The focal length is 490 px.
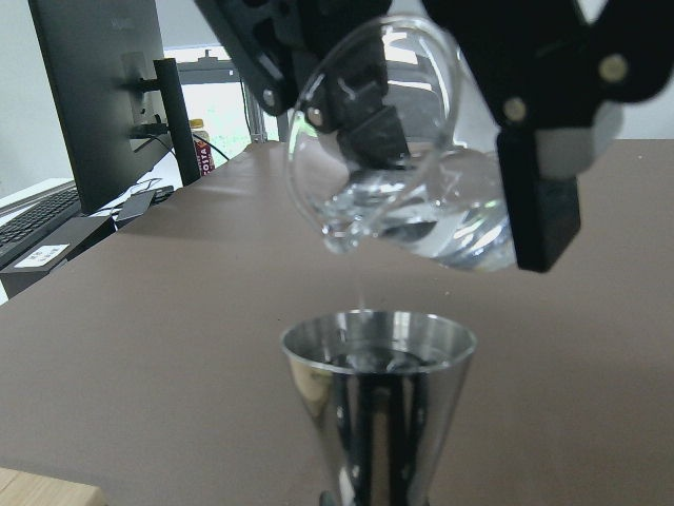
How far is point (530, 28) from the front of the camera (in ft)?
0.285

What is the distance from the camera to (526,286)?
535 mm

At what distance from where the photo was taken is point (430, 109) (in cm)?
11.5

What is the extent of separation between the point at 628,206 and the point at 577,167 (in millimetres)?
736

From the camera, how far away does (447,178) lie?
0.117 m

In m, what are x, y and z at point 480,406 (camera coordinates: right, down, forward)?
(0.111, 0.117, 0.379)

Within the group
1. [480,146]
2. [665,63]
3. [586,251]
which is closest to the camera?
[665,63]

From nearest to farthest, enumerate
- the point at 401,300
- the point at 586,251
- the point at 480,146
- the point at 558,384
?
the point at 480,146, the point at 558,384, the point at 401,300, the point at 586,251

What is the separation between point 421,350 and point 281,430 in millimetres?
267

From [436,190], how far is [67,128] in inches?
28.81

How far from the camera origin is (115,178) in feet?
2.732

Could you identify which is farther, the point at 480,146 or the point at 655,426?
the point at 655,426

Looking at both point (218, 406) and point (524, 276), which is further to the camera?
point (524, 276)

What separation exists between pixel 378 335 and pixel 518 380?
0.310m

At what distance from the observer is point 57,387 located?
1.423 ft

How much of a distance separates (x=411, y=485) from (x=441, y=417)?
0.063ft

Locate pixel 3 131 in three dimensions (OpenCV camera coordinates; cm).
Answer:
(-134.7, -50.2, 196.6)

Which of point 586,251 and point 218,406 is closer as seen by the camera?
point 218,406

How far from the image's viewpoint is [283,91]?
0.465 feet

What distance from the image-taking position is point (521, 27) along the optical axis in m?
0.088

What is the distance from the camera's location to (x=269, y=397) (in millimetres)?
404

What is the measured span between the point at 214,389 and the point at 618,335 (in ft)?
1.197

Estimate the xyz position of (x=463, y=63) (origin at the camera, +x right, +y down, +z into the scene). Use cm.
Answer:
(2.7, -4.1, 10.4)
